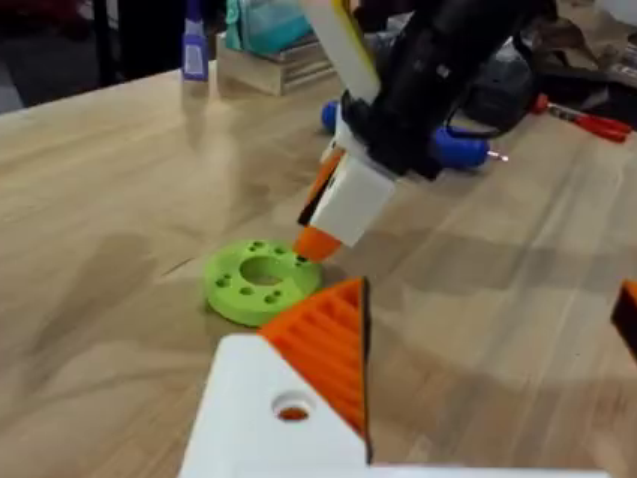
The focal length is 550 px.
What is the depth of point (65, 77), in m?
2.335
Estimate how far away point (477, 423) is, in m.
0.361
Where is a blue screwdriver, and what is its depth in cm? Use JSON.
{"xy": [462, 155], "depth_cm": 63.6}
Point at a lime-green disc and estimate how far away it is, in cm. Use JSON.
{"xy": [260, 277], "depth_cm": 43.4}
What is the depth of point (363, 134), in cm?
33.5
